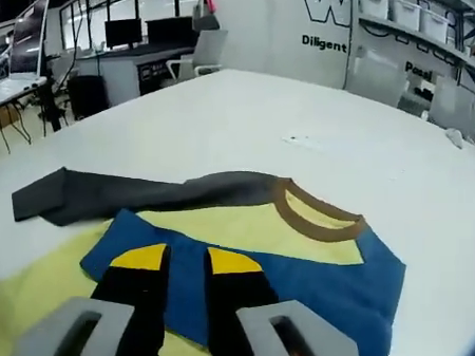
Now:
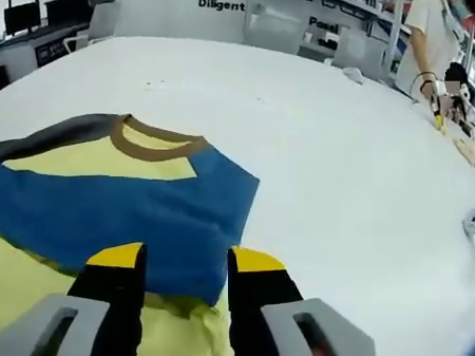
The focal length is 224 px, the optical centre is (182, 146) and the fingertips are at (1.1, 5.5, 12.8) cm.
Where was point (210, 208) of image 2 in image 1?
[375, 297]
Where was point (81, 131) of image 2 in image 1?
[240, 191]
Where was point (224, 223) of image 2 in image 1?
[384, 313]
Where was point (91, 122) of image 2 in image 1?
[250, 181]
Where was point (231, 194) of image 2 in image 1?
[389, 282]
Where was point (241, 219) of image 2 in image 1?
[394, 308]
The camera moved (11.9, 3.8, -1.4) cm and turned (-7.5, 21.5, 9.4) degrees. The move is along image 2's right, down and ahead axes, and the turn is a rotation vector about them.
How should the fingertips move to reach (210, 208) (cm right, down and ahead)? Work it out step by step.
Same point in image 1: (375, 297)
Lens distortion: too large to triangulate
Estimated depth: about 20.6 cm
Right of the camera: about 2.7 cm
Down from the camera: about 5.9 cm
From the fingertips = (right, down, depth) - fingertips = (2.7, 5.9, 20.6) - (1.1, 5.5, 12.8) = (1.6, 0.4, 7.8) cm
Would closing now pinch that exact spot? no
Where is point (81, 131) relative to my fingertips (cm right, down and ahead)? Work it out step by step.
Same point in image 1: (240, 191)
Lens distortion: too large to triangulate
Estimated depth: about 30.2 cm
Right of the camera: about -14.6 cm
Down from the camera: about -2.2 cm
From the fingertips = (right, down, depth) - fingertips = (-14.6, -2.2, 30.2) - (1.1, 5.5, 12.8) = (-15.7, -7.7, 17.4) cm
Would closing now pinch that exact spot? no
